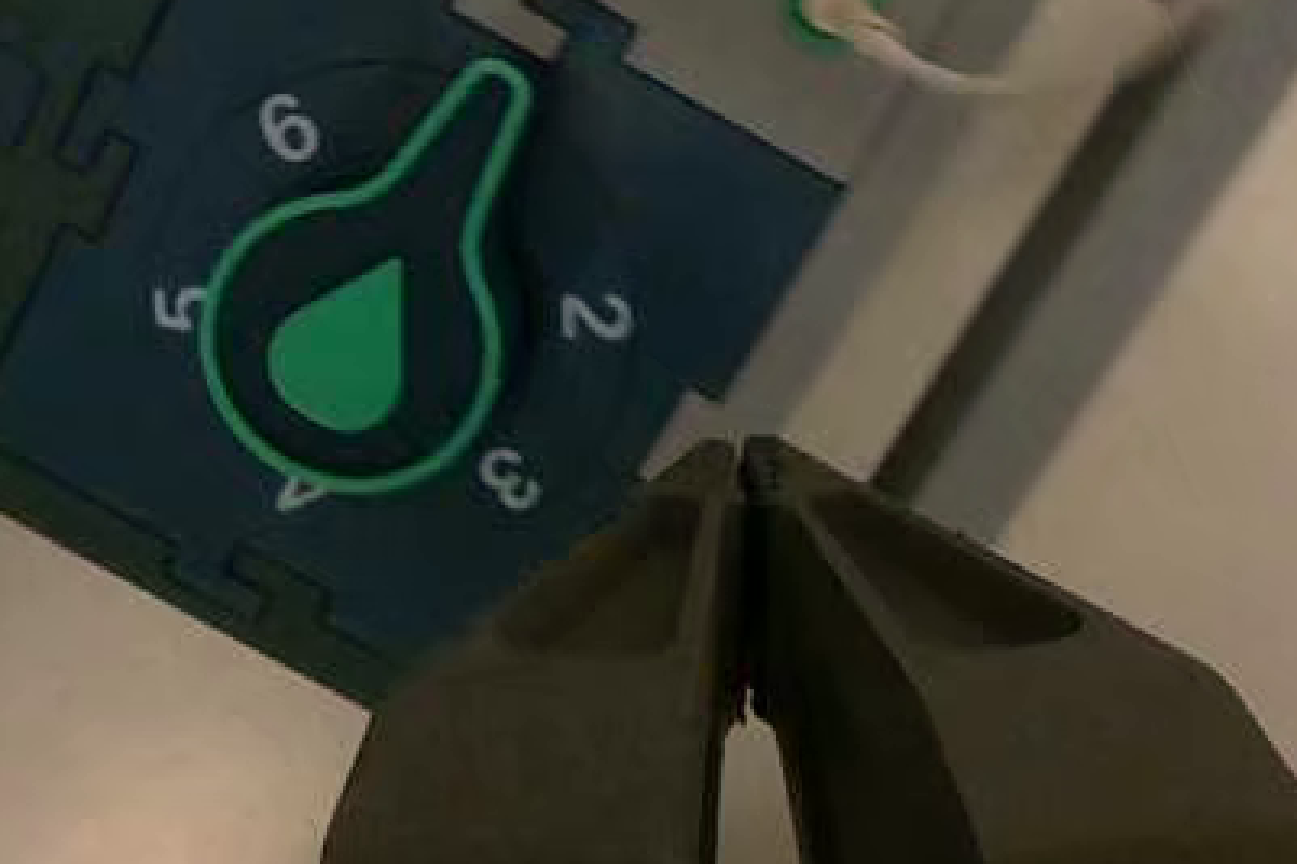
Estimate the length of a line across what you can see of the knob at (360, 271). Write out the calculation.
True size ≈ 3.9 cm
Edge pixels: (217, 259), (504, 283)
Size in the image = √((504 - 217)² + (283 - 259)²) = 288 px
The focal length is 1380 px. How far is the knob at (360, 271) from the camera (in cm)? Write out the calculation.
Distance from the camera = focal length · true size / size in the image = 1380 · 3.9 / 288 = 18.7 cm
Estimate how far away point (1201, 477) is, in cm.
24.9
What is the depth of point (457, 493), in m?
0.210
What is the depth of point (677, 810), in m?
0.071
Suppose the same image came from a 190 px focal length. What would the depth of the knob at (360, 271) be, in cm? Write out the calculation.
Distance from the camera = focal length · true size / size in the image = 190 · 3.9 / 288 = 2.6 cm
